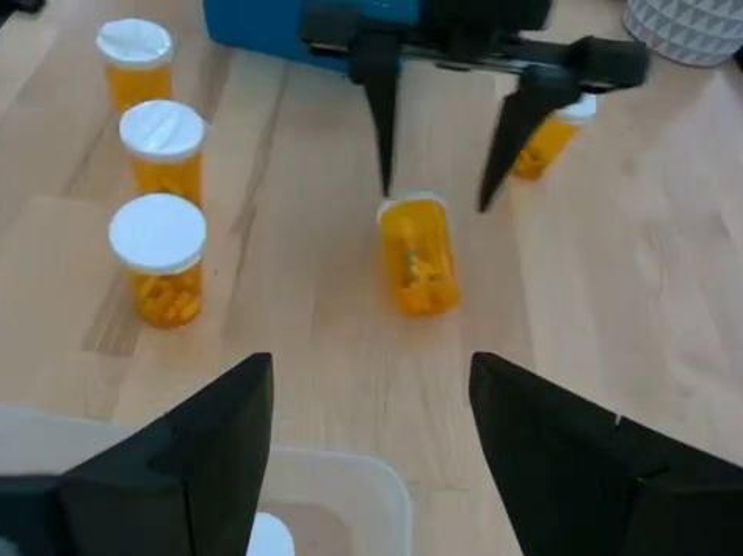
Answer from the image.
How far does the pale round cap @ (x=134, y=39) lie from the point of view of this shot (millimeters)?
Maybe 314mm.
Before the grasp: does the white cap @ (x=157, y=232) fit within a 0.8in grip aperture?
no
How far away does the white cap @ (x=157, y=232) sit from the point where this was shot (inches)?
I'd say 9.4in.
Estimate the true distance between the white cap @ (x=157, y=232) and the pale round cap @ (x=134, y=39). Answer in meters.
Roughly 0.153m.
